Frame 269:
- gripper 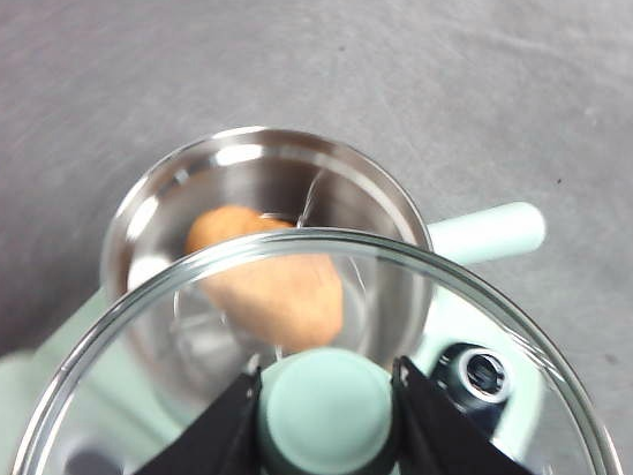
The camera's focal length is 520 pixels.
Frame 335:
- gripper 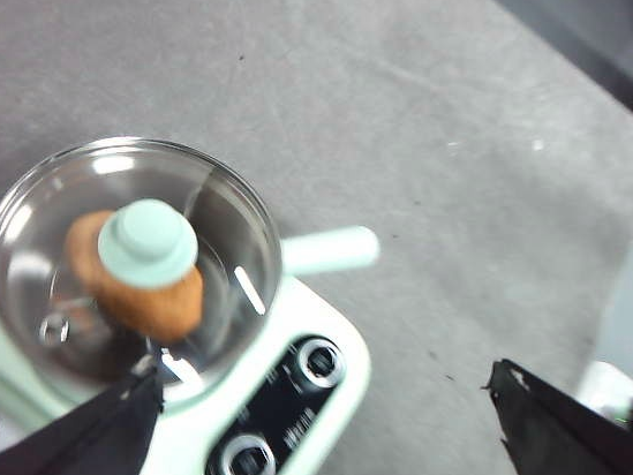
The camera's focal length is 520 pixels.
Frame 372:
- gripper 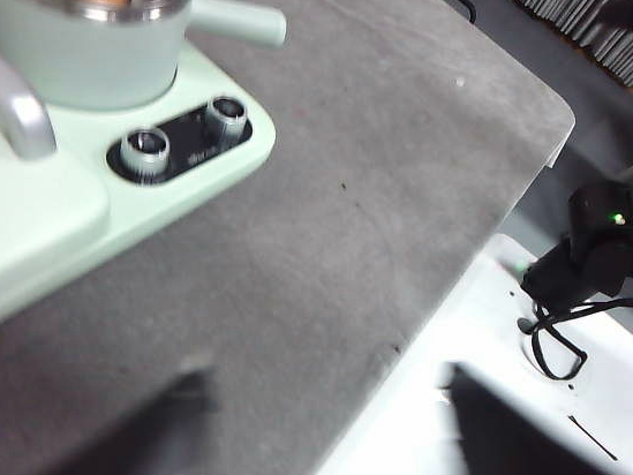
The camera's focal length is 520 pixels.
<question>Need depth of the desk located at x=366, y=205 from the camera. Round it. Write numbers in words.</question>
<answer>Fifty-five centimetres.</answer>
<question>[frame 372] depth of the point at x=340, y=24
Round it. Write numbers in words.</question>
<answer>Seventy-four centimetres.</answer>
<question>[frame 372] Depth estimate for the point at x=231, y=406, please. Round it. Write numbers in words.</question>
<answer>Thirty-seven centimetres.</answer>
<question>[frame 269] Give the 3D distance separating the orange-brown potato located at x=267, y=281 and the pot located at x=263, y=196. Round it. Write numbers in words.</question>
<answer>Twelve centimetres.</answer>
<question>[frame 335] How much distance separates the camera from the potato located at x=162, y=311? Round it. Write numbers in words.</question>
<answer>Twenty-eight centimetres.</answer>
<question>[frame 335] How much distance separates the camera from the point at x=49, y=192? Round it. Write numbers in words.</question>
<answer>Thirty centimetres.</answer>
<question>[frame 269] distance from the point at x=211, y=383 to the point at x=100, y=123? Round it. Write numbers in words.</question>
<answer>Thirty-four centimetres.</answer>
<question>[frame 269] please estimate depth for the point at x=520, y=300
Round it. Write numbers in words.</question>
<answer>Forty-one centimetres.</answer>
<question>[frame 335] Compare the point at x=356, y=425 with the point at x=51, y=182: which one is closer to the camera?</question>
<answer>The point at x=51, y=182.</answer>
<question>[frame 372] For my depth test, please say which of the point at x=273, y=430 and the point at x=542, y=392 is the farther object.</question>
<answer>The point at x=542, y=392.</answer>
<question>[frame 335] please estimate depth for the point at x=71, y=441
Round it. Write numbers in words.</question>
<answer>Nine centimetres.</answer>
